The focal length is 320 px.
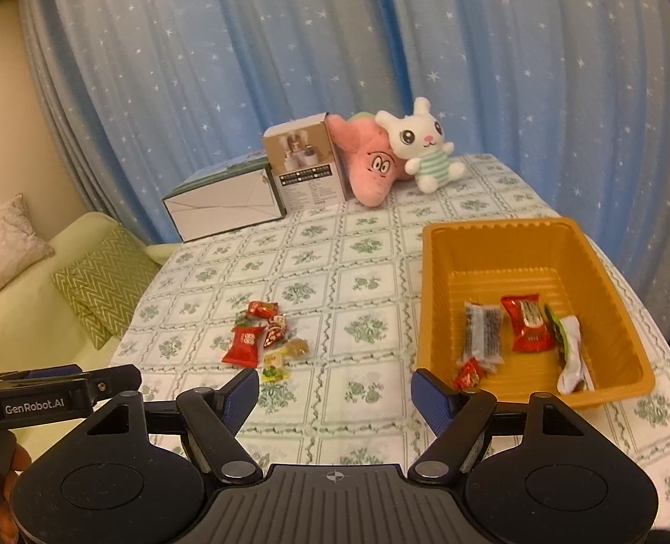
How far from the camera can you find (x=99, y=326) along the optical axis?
110.0cm

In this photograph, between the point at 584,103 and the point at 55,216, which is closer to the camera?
the point at 584,103

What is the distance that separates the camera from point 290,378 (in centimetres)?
36.5

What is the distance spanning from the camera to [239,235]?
0.71m

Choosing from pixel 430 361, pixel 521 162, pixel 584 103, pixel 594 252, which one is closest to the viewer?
pixel 430 361

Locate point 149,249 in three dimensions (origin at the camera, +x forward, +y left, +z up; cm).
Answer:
(133.3, 83.7, 11.5)

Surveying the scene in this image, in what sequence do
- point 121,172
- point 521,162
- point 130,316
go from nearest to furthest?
point 521,162 < point 130,316 < point 121,172

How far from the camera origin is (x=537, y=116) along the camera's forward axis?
693 millimetres

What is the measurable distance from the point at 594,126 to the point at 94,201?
80.95 inches

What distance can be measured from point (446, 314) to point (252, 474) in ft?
1.12

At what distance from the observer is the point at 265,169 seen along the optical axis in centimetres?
65.3

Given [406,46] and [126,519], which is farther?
[406,46]

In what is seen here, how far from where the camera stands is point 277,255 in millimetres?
591

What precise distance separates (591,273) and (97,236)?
1.61 m

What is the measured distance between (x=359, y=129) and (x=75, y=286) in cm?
119.9

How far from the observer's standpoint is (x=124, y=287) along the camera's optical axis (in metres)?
1.16

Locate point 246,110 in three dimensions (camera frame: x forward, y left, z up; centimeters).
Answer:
(93.2, 27.8, 51.5)

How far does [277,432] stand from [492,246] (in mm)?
350

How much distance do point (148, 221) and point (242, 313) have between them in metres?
1.25

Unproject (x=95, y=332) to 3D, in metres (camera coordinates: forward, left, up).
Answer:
(1.085, 0.988, -0.228)

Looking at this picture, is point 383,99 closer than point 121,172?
Yes

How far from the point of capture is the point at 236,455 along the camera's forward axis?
0.06 m

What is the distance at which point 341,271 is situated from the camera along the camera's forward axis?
0.50m
